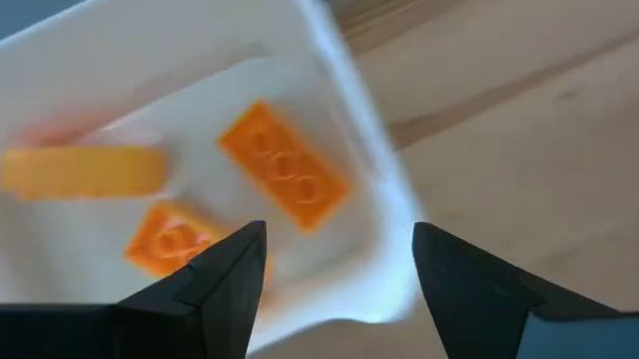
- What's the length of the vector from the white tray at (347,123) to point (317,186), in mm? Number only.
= 45
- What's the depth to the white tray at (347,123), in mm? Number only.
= 190
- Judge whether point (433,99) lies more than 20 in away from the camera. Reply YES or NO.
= NO
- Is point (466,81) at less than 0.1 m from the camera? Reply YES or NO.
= NO
